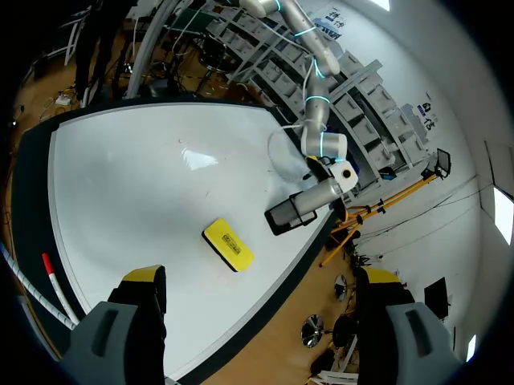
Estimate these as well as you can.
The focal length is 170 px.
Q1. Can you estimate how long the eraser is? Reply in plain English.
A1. Maybe 0.110 meters.

